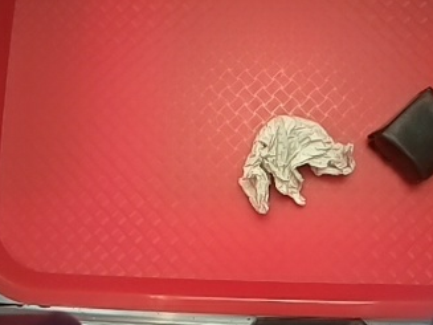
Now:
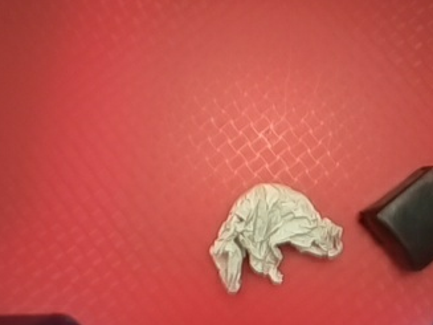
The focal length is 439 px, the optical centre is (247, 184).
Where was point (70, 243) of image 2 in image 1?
[115, 190]
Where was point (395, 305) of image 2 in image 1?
[408, 217]
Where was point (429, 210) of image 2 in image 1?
[429, 124]
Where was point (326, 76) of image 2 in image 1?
[326, 22]
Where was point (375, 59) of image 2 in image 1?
[368, 3]
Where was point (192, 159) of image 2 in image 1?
[215, 106]
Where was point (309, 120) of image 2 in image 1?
[315, 62]
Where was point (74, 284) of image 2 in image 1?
[122, 225]
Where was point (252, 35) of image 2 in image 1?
out of view
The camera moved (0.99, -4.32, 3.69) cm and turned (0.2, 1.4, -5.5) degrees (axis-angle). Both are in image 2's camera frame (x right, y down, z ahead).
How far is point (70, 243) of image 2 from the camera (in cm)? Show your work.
In image 1: (115, 190)
Lens distortion: small
Without the rotation = (115, 190) rotated by (-0.2, -1.4, 5.5) degrees = (103, 178)
Parallax in y = 178 - 243 = -65 px
Pixels from centre = 178 - 184 = -6 px
Depth = (focal length * move down - pixels from centre * move ahead) / parallax = (439 * (-4.32) - (-6) * 3.69) / (-65) = (-1896.48 - (-22.14)) / (-65) = -1874.34 / (-65) = 28.8 cm
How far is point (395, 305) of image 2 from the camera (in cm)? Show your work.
In image 1: (408, 217)
Lens distortion: small
Without the rotation = (408, 217) rotated by (-0.2, -1.4, 5.5) degrees = (392, 233)
Parallax in y = 233 - 305 = -72 px
Pixels from centre = 233 - 184 = 49 px
Depth = (focal length * move down - pixels from centre * move ahead) / parallax = (439 * (-4.32) - 49 * 3.69) / (-72) = (-1896.48 - 180.81) / (-72) = -2077.29 / (-72) = 28.9 cm
